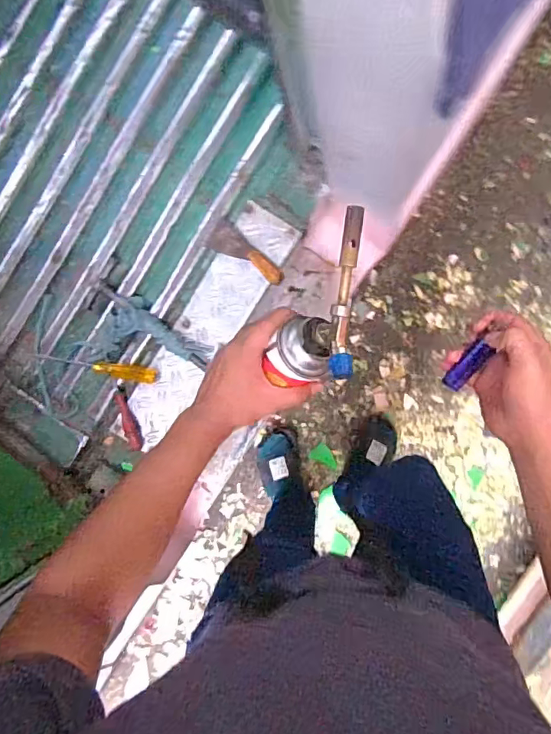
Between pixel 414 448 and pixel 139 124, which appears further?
pixel 414 448

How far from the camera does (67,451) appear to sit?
2.883 feet

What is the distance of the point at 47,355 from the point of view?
2.935 feet

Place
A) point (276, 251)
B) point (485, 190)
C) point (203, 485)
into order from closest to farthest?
1. point (276, 251)
2. point (203, 485)
3. point (485, 190)

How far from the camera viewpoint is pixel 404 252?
131.9 centimetres

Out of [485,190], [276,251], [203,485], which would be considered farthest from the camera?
[485,190]

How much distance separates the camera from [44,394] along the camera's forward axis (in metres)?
0.889

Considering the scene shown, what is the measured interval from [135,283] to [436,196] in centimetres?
84.8

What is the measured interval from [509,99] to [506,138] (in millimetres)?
102

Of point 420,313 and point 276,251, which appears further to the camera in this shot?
point 420,313

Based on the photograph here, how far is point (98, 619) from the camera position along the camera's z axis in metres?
0.393

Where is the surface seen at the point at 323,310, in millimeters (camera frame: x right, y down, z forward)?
(99, -118, 1044)

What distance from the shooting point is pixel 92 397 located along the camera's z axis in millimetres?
885

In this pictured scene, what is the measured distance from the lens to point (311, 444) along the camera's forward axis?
1.329 meters

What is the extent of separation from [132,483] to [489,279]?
113.2cm

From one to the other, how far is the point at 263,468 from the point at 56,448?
0.571 m

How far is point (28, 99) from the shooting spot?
2.899ft

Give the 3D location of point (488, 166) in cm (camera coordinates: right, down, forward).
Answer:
(54.5, -51.4, 129.6)

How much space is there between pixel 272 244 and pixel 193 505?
558 millimetres

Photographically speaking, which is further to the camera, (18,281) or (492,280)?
(492,280)

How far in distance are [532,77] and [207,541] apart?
4.794 feet

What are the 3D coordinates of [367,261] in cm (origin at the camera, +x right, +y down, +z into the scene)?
(18.0, -20.5, 98.6)

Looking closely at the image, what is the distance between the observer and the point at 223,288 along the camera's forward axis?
0.849 meters
